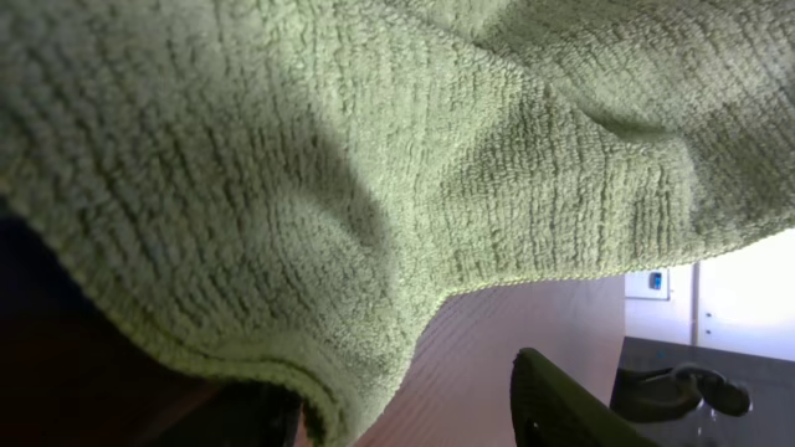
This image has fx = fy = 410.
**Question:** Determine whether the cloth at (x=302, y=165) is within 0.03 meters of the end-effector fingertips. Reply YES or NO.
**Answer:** NO

